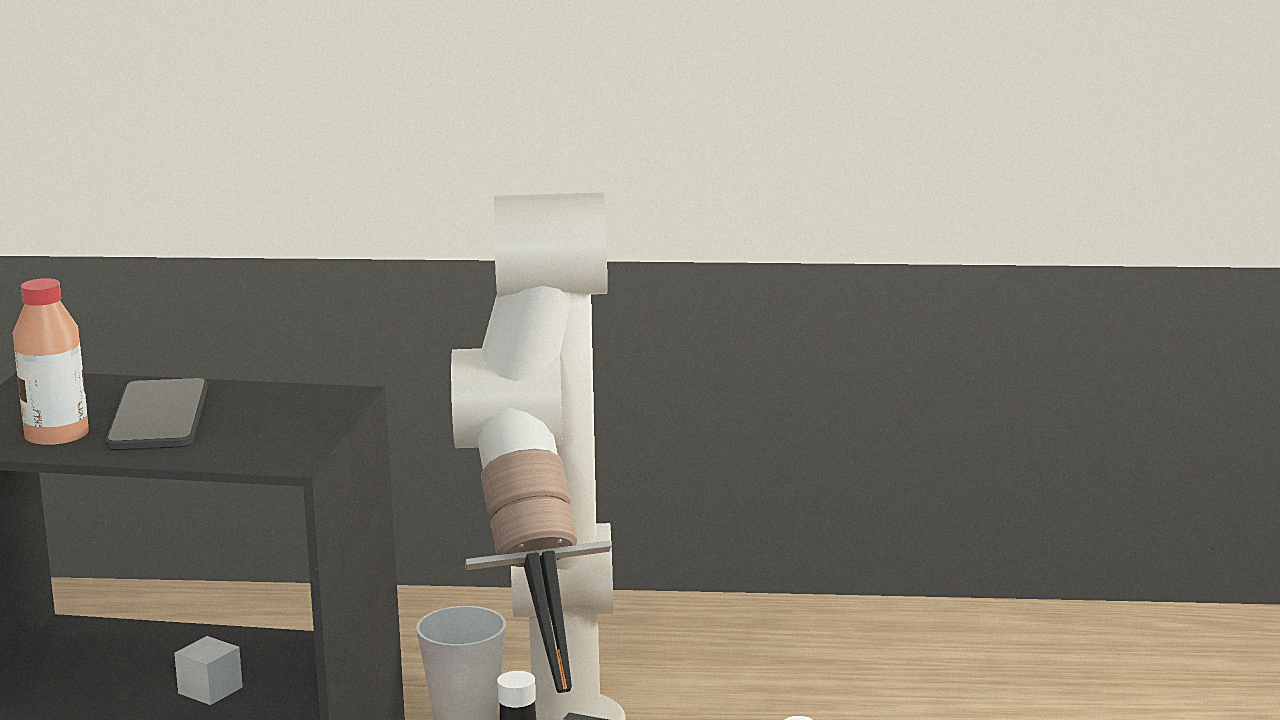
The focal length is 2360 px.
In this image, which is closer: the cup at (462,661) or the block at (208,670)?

The block.

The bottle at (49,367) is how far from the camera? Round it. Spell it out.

One hundred eighty-eight centimetres.

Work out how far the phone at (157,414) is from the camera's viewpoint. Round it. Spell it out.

One hundred ninety-three centimetres.

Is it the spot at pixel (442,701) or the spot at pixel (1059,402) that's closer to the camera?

The spot at pixel (442,701).

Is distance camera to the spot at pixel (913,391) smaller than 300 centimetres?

No.

